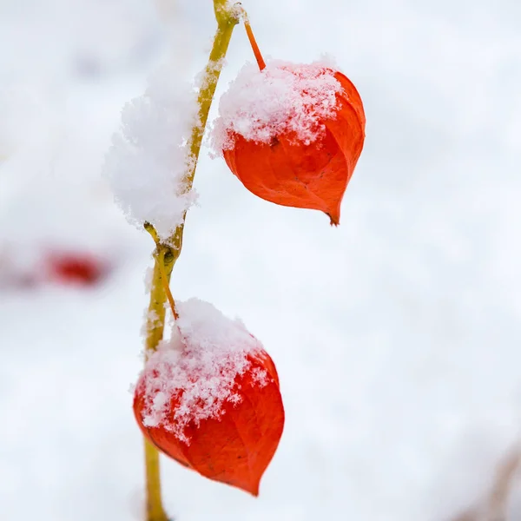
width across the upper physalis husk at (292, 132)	3.9 cm
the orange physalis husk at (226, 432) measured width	4.3 cm
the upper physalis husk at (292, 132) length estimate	5.6 cm
